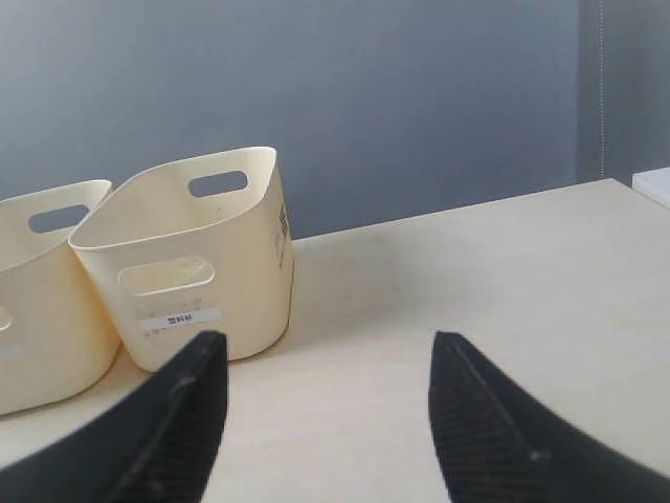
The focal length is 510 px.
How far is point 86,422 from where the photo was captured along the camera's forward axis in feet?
1.469

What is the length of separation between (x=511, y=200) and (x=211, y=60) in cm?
54.9

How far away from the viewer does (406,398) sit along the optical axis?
39.7 centimetres

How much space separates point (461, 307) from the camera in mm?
489

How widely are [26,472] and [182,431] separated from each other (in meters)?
0.027

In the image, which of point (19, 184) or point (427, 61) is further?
point (19, 184)

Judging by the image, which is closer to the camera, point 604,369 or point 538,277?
point 604,369

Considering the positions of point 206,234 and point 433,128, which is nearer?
point 206,234

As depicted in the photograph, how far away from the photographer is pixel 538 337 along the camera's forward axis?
430mm

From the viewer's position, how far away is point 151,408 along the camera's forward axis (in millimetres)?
83

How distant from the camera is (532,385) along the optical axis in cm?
38.5

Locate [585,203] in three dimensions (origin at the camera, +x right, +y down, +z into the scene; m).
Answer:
(0.306, -0.031, 0.630)

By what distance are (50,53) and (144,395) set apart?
96.3cm

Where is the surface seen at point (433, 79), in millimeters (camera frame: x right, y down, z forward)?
(177, -264, 908)

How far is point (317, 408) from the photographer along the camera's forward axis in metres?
0.407

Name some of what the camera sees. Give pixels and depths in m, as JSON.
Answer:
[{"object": "dark grey wall", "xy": [366, 94], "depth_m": 0.917}]

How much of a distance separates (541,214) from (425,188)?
14.90 inches

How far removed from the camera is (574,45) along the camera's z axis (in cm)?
89.1
